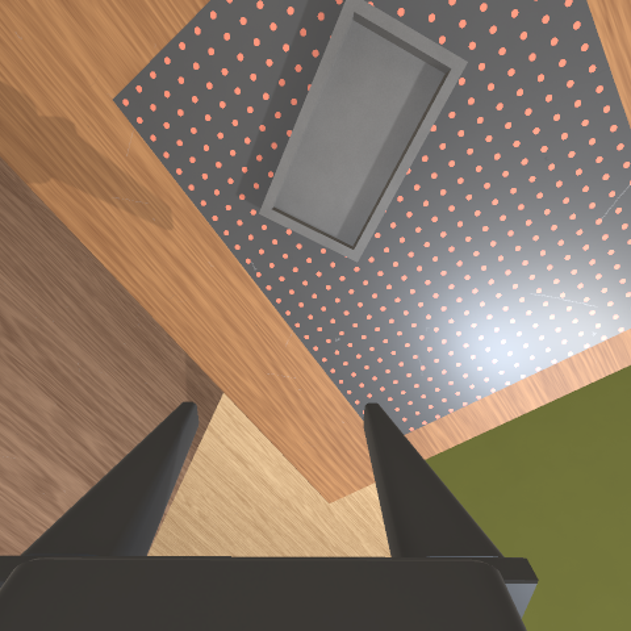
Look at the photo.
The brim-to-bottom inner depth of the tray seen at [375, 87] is 1 cm.
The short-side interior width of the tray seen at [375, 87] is 6 cm.
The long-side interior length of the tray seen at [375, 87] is 11 cm.
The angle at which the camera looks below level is 67 degrees.
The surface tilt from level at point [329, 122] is 0 degrees.
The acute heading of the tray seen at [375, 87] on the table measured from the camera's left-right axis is 64 degrees.
